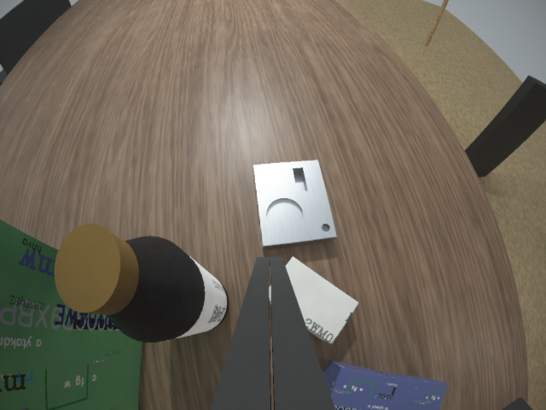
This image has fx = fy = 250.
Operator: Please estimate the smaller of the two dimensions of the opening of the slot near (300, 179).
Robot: 0.011 m
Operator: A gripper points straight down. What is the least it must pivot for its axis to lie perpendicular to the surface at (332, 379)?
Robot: 89°
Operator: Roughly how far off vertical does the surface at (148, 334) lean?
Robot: 24°
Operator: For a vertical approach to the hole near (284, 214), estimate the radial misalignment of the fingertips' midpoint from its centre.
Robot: 0.065 m
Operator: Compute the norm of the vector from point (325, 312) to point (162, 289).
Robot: 0.138 m
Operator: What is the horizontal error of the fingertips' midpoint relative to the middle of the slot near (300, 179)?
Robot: 0.106 m
